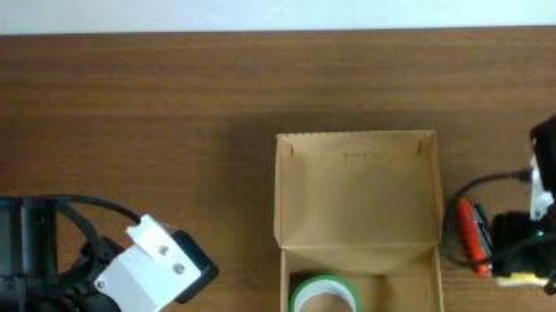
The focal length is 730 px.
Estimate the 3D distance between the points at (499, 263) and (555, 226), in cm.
10.9
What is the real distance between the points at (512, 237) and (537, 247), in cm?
3.5
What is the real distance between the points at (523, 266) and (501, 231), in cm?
4.7
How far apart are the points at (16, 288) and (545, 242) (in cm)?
46.2
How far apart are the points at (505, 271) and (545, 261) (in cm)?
4.1
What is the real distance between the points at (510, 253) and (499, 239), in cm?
2.8
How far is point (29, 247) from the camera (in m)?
0.466
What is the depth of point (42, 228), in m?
0.473
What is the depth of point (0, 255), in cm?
44.3
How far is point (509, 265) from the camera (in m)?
0.727
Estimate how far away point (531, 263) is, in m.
0.729
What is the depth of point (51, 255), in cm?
48.2
